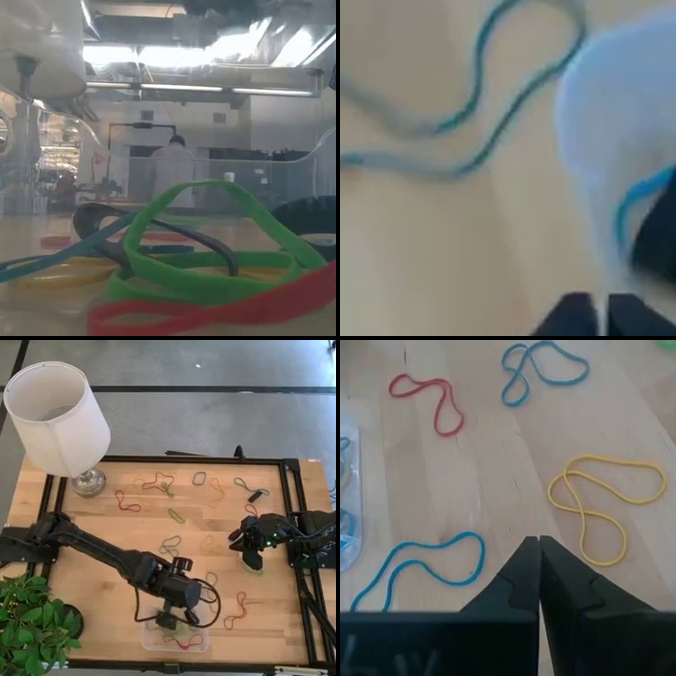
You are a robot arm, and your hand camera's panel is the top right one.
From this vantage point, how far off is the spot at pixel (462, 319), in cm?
Looks like 25.0 cm.
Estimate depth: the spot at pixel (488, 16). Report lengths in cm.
The spot at pixel (488, 16) sits about 27.0 cm away.
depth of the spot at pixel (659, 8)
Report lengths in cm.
That's 26.4 cm.
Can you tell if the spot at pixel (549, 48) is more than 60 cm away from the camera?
No
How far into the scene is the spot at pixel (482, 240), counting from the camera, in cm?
About 25.4 cm.
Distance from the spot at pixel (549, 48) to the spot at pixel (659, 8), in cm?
roughly 4.2 cm
